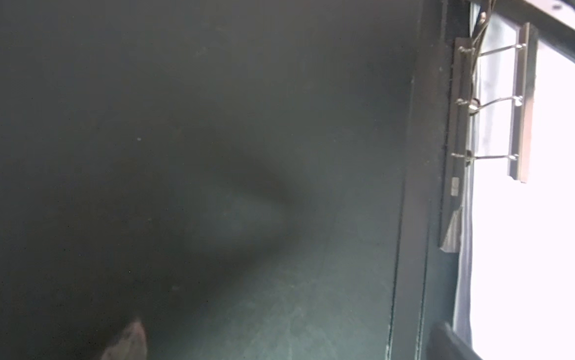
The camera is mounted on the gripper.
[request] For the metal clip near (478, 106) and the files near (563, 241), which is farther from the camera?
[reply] The files.
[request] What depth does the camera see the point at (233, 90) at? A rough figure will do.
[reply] 11 cm.
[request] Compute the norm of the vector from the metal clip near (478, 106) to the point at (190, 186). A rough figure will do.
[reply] 14 cm.
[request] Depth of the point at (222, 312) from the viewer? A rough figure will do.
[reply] 11 cm.
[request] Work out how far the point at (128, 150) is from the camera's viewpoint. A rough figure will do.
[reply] 10 cm.
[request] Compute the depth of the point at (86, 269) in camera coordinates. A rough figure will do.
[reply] 9 cm.
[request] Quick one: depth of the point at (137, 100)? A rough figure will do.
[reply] 10 cm.
